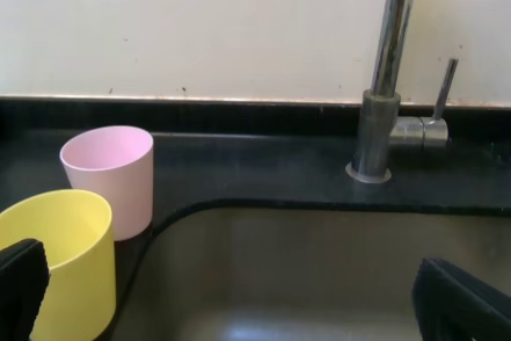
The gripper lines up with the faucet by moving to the right.
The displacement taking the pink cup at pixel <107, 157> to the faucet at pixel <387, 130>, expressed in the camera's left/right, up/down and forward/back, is 29.6 cm to the right, 2.7 cm up and 6.0 cm forward.
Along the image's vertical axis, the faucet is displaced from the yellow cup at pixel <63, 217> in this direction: up.
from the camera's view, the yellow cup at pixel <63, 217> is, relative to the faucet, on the left.
